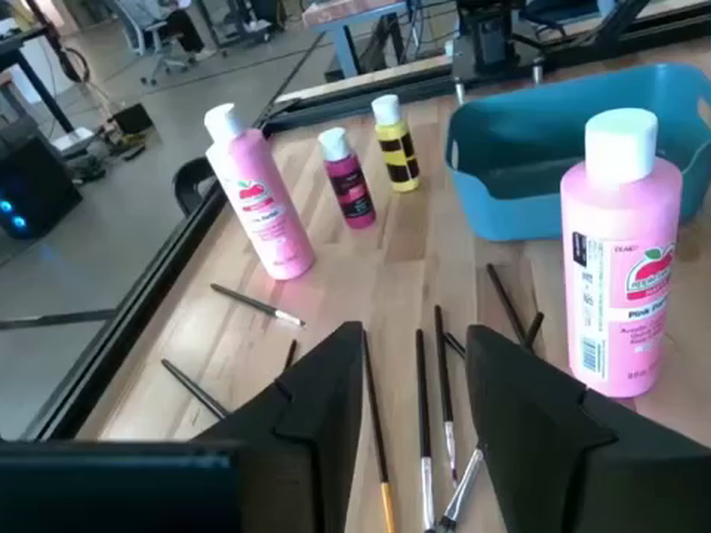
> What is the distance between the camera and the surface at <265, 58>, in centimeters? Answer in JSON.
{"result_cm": 490.1}
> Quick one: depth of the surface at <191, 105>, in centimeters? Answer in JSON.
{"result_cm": 448.1}
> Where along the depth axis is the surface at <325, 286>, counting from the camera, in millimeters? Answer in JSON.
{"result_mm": 437}
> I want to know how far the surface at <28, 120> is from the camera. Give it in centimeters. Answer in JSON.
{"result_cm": 327.0}
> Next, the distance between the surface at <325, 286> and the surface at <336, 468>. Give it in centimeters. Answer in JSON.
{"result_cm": 36.6}
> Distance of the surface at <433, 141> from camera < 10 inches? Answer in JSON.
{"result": false}
